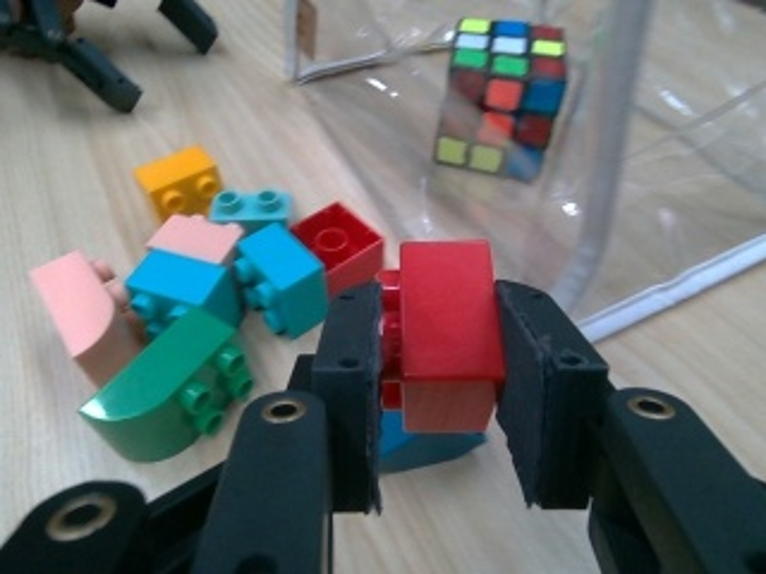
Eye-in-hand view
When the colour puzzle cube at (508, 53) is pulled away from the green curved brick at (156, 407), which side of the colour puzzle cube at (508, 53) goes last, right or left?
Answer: left
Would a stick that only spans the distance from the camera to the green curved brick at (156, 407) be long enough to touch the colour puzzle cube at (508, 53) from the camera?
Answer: no
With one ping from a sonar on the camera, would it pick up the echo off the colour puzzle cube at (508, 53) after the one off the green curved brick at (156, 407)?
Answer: yes
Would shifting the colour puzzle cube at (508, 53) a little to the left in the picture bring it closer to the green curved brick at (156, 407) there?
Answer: yes
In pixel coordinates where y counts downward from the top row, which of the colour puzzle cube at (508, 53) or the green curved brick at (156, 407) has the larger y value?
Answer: the green curved brick
